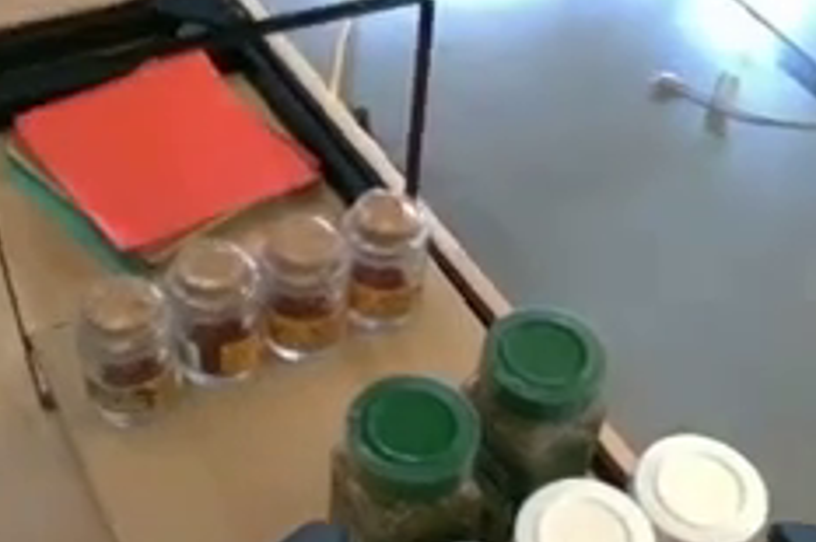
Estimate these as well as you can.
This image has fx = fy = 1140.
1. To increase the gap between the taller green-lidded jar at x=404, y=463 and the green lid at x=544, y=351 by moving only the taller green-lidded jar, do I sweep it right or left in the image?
Left.
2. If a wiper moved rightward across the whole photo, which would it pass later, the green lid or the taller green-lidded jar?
The green lid.
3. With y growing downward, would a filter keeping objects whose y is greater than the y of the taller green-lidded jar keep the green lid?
No.
